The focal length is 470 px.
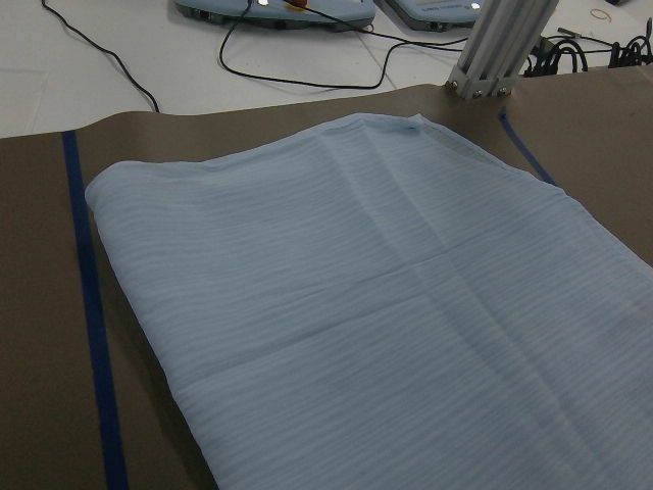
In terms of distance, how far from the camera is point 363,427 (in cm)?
28.1

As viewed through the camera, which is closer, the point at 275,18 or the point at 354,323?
the point at 354,323

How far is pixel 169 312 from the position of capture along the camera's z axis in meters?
0.29

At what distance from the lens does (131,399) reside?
27.0 cm

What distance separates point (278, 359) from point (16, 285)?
0.17 metres

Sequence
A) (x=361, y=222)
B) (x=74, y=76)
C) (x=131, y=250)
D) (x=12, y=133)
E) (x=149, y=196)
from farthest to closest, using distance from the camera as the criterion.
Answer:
(x=74, y=76), (x=12, y=133), (x=361, y=222), (x=149, y=196), (x=131, y=250)

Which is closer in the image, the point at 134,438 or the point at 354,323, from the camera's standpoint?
the point at 134,438

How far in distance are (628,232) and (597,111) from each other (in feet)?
0.58

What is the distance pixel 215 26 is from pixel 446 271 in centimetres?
53.1

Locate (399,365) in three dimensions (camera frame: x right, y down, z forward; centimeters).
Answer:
(4.7, 7.7, 30.9)

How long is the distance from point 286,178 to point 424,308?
15.2 cm

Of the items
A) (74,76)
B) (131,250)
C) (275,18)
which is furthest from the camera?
(275,18)

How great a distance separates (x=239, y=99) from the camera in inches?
23.67

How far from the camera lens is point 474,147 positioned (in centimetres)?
45.4

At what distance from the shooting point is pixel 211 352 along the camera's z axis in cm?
28.8

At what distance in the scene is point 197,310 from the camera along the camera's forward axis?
0.974 ft

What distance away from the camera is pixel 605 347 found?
33.9cm

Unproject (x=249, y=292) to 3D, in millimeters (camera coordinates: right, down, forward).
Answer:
(-53, 30, 322)

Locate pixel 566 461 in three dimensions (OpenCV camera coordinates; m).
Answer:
(0.145, 0.130, 0.286)

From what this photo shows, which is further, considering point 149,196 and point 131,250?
point 149,196

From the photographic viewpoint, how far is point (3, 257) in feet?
1.01

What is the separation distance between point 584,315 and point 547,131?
0.22 metres

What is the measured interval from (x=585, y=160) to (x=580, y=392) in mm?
259
